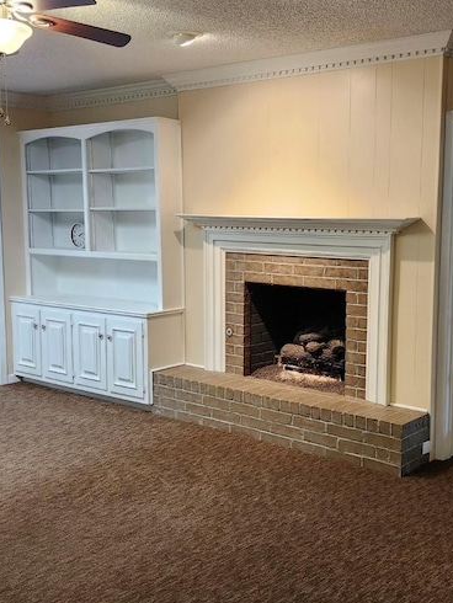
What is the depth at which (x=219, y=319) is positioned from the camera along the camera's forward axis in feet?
17.3

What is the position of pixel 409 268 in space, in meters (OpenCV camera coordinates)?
(1.10, -0.20, 4.24)

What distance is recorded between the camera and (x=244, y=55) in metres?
4.66

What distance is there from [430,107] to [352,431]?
1.94 metres

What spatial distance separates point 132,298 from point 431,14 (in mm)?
3458

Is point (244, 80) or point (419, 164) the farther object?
point (244, 80)

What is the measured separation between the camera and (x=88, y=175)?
5829 mm

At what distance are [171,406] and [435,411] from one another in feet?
6.30

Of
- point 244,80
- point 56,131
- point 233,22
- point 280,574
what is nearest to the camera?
point 280,574

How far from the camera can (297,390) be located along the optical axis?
15.6 feet

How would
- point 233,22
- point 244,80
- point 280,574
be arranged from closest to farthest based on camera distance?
point 280,574 → point 233,22 → point 244,80

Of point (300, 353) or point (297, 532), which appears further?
point (300, 353)

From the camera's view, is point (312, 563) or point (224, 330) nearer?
point (312, 563)

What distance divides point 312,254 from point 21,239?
9.71 feet

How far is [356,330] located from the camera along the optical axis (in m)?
4.52

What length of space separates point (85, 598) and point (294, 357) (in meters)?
2.67

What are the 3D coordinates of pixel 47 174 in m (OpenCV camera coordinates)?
(-1.54, -1.11, 6.30)

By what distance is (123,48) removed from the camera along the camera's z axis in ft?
14.6

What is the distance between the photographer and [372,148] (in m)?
4.36

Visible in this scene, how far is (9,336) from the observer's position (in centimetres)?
637

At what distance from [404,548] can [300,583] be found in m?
0.57

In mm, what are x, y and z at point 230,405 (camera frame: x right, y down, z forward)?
(33, 699, 4816)

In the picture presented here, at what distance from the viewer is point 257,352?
17.3ft
